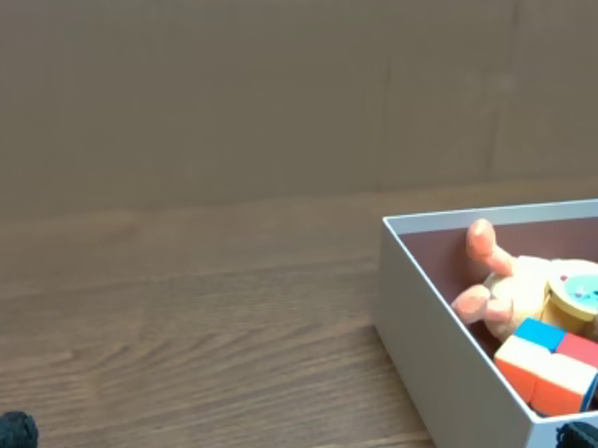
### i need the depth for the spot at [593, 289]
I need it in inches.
12.9 inches.

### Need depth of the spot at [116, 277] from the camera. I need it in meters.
Close to 0.469 meters.

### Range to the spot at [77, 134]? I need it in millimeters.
The depth is 550 millimeters.

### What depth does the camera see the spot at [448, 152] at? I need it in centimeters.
Looks like 64.5 centimeters.

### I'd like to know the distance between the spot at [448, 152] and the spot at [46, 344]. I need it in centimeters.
Looks like 48.3 centimeters.

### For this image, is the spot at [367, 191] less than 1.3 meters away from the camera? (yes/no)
Yes

